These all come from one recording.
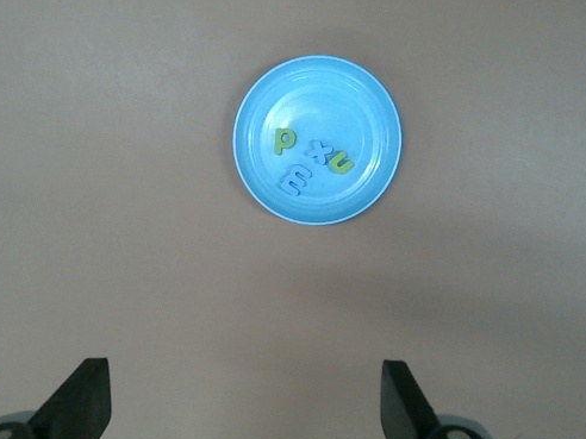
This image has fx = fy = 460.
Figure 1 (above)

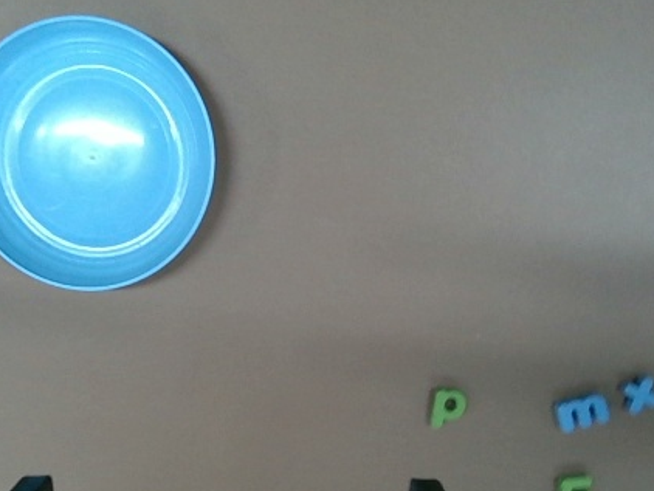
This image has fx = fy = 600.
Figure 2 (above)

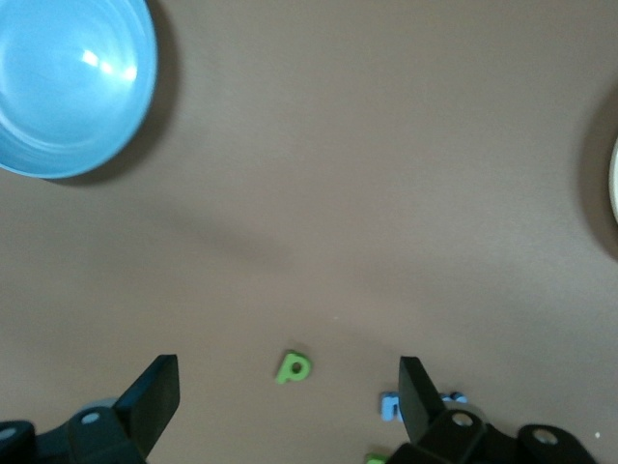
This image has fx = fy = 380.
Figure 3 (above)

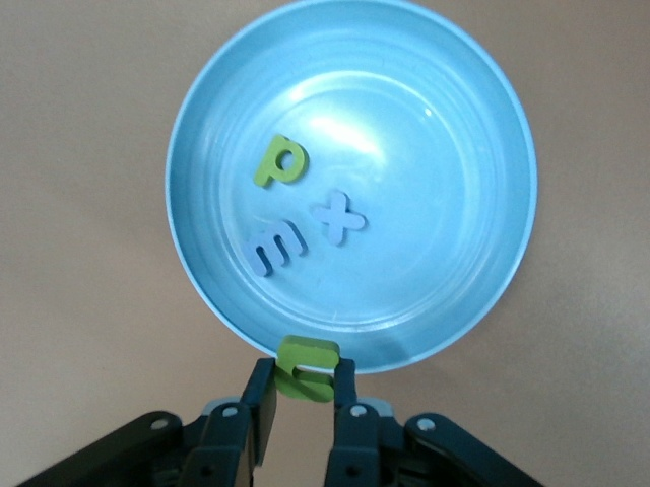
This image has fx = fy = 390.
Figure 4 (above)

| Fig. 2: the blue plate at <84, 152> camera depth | 44.7 cm. |
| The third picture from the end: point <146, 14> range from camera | 44.6 cm. |
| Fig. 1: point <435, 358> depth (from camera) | 62.2 cm. |
